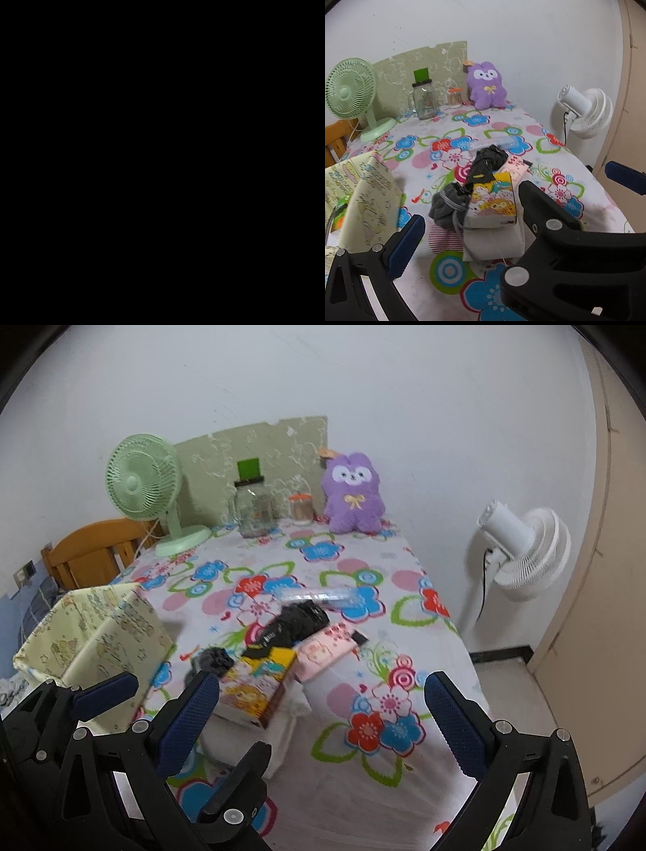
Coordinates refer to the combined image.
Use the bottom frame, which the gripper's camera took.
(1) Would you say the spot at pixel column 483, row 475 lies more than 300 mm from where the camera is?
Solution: yes
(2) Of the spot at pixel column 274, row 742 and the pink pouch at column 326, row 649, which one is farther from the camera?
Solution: the pink pouch at column 326, row 649
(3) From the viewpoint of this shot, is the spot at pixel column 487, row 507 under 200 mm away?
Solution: no
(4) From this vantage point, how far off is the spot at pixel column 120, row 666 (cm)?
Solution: around 18.5 cm
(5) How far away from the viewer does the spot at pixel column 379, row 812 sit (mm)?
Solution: around 130 mm
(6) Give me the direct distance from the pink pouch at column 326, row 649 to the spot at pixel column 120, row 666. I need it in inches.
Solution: around 8.7 in
